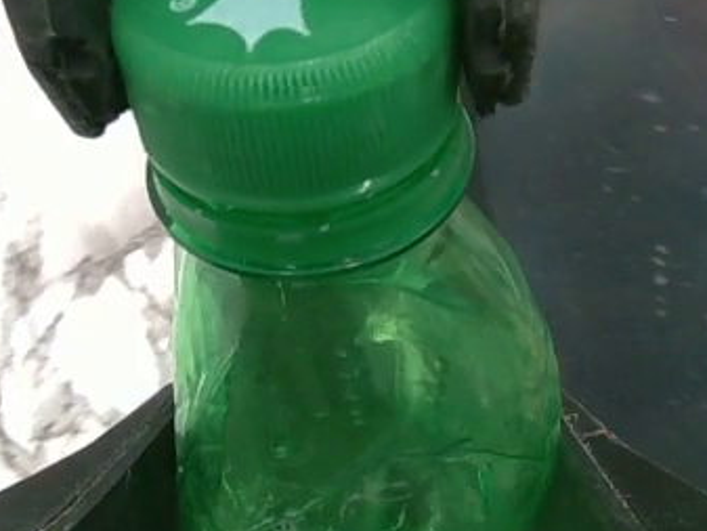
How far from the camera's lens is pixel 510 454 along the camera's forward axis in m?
0.108

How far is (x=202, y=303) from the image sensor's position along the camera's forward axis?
3.88 inches

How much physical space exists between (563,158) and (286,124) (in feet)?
1.331

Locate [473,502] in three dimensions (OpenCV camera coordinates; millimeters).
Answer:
(16, 31, 107)

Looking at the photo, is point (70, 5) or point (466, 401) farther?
point (466, 401)

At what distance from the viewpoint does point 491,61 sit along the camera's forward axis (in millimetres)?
67

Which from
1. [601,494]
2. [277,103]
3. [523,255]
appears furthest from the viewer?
[523,255]

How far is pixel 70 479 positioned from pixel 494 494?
5.4cm

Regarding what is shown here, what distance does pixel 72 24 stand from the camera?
0.218 feet

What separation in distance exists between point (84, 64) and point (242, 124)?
15mm

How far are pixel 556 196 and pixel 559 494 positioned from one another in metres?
0.352

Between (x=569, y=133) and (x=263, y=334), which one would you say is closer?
(x=263, y=334)

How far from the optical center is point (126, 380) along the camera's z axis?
1.113 feet

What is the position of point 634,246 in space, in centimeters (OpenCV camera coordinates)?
(15.5, -1.0, 44.4)

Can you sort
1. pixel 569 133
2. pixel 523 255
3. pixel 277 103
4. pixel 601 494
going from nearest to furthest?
pixel 277 103, pixel 601 494, pixel 523 255, pixel 569 133

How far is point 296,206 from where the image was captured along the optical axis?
0.242 ft

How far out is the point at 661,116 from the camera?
0.486 m

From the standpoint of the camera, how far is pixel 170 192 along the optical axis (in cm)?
7.8

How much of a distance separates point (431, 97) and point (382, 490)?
0.053 metres

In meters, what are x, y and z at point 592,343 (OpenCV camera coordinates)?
(0.123, 0.040, 0.413)

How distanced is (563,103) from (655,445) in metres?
0.196

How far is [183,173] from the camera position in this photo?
0.240 ft

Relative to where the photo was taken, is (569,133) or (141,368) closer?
(141,368)
